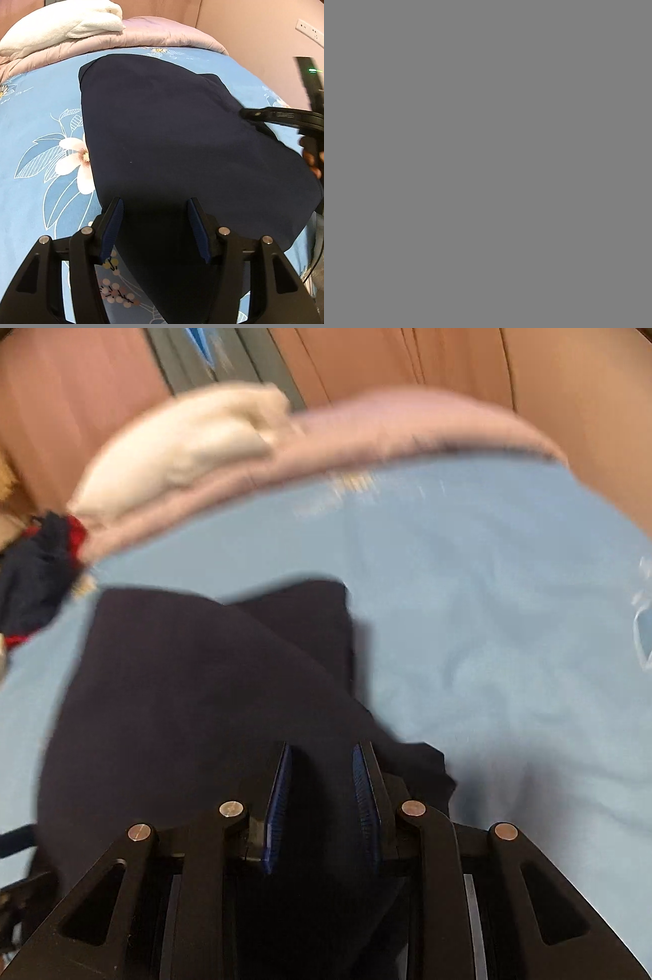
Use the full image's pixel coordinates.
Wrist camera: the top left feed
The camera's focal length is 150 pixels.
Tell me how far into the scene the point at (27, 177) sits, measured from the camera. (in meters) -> about 0.138 m
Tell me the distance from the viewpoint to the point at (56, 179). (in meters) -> about 0.146 m
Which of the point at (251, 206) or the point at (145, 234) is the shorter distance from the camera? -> the point at (145, 234)
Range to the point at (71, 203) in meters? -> about 0.135 m
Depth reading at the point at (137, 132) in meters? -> about 0.155 m
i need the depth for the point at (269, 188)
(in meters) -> about 0.157 m
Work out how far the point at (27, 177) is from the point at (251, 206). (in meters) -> about 0.274 m
